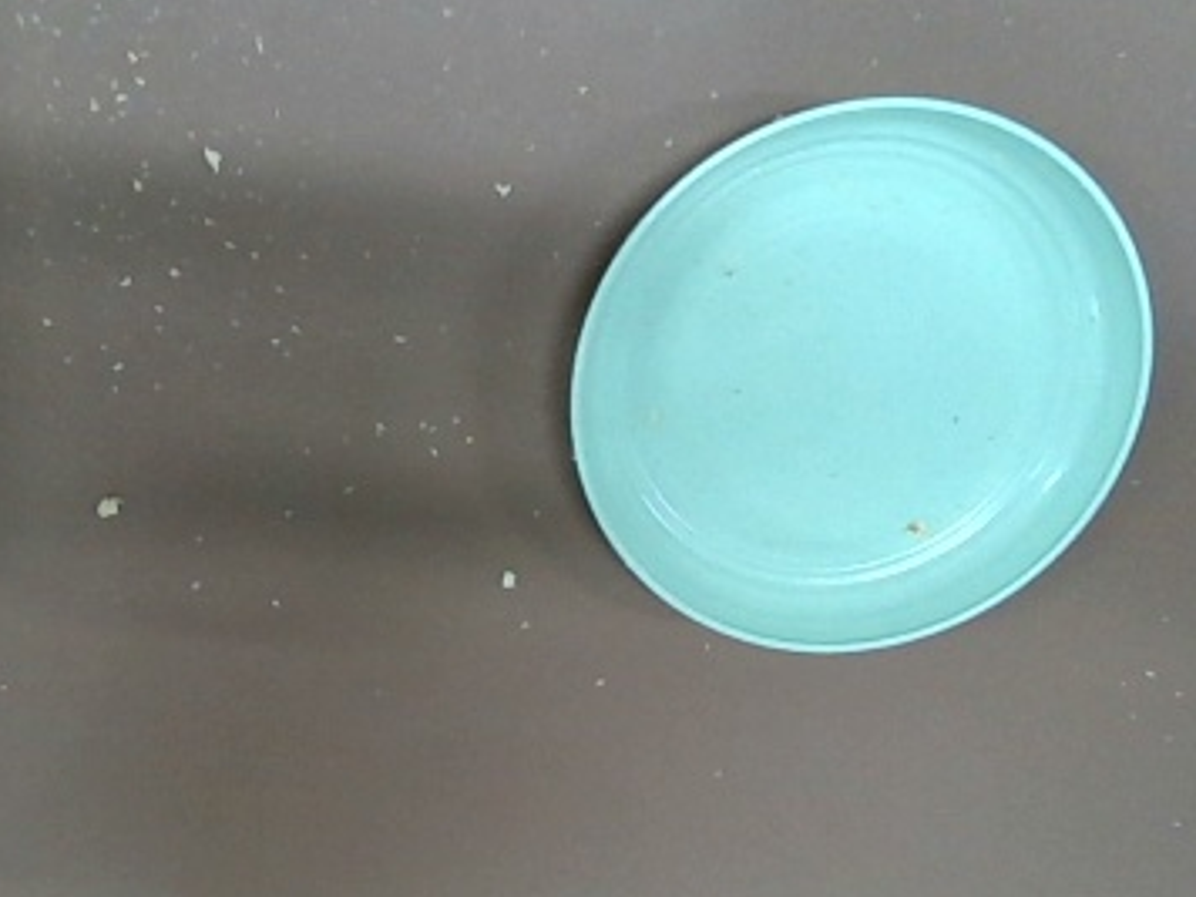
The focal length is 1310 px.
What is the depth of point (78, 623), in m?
0.50
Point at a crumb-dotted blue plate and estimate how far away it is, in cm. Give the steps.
Position in the image: (861, 354)
Opposite edges: (650, 587), (1073, 164)
Span in pixels = sqrt((1073 - 650)^2 + (587 - 164)^2) = 598 px
Real span ≈ 20.2 cm
Depth = focal length * real span / span in pixels = 1310 * 20.2 / 598 = 44.3 cm
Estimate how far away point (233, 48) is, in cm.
42.7
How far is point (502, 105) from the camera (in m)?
0.43
